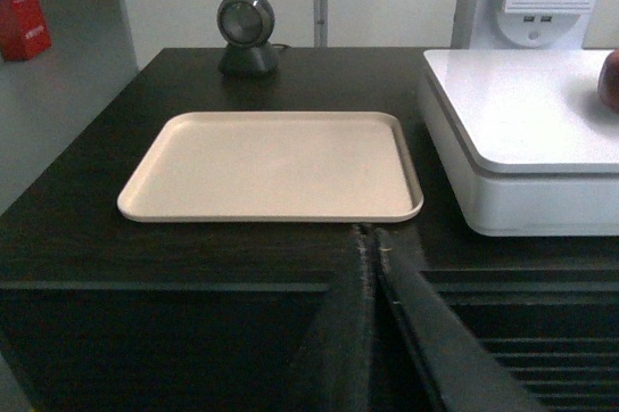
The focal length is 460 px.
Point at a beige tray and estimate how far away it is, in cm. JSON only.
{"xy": [215, 166], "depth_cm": 52.0}
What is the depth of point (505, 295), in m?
0.379
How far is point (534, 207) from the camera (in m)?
0.377
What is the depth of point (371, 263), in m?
0.091
